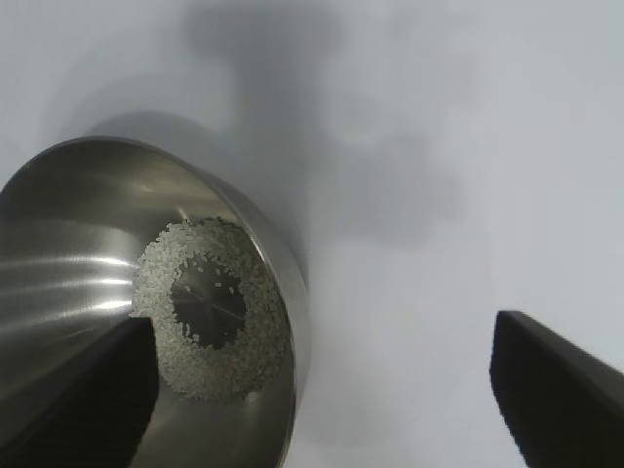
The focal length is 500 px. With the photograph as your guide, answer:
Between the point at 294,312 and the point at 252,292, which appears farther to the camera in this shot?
the point at 252,292

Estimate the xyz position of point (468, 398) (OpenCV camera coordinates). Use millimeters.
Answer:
(88, 101, 291)

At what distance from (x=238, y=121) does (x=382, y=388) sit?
195 millimetres

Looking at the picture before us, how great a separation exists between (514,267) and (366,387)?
0.376 ft

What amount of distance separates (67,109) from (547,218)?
33.9 cm

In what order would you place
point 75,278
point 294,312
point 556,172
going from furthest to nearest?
point 75,278 > point 556,172 > point 294,312

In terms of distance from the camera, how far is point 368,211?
30.7 cm

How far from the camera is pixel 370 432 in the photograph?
1.018ft

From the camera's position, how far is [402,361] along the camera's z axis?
0.993 feet

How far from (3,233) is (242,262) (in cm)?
13.6

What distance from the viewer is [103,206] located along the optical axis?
0.315m

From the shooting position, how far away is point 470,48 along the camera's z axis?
28.6 cm

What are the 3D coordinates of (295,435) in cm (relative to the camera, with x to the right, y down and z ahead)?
(-1.2, 13.8, 32.7)

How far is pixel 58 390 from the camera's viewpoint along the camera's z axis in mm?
85

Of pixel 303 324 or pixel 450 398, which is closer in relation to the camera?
pixel 303 324

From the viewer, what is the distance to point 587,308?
27.0cm

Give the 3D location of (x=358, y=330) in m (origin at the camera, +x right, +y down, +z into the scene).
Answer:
(0.027, 0.067, 0.311)

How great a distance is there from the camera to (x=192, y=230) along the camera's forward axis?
0.337m

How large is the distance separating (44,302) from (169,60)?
17.8 centimetres

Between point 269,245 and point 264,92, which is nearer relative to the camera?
point 269,245

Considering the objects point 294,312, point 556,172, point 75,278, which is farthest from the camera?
point 75,278

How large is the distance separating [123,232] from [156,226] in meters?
0.021

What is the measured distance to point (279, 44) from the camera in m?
0.324
